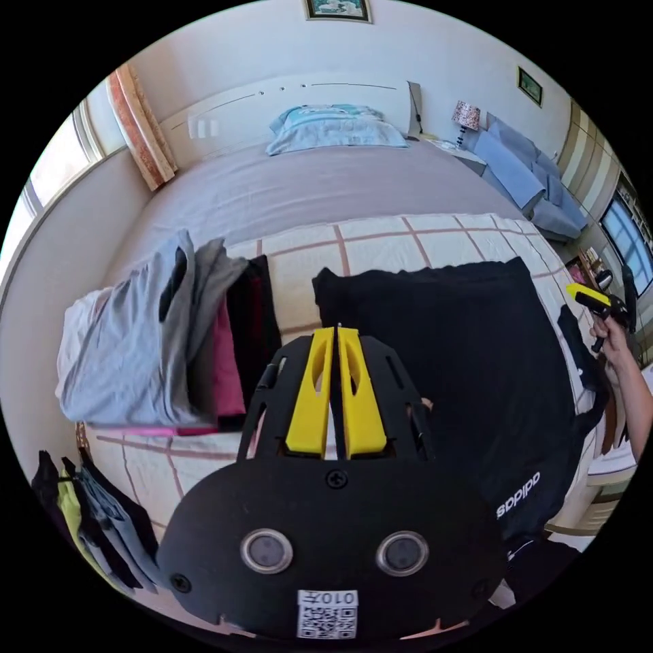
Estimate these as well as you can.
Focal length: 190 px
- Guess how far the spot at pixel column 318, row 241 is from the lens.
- roughly 39.6 centimeters
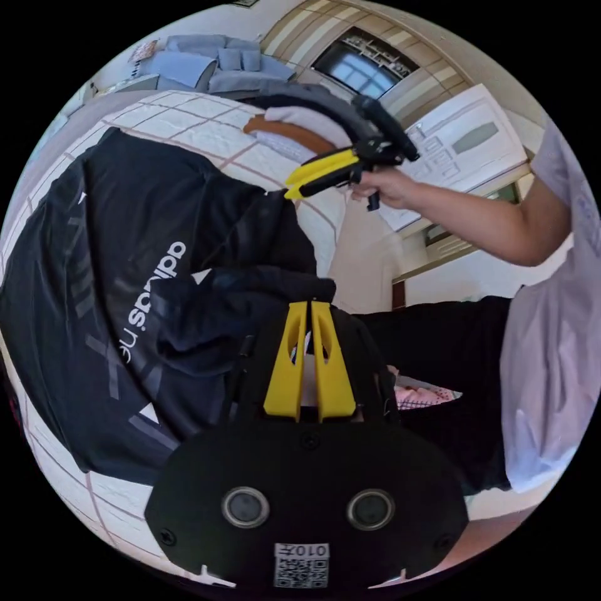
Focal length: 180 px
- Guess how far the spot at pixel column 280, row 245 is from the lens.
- roughly 30.2 centimeters
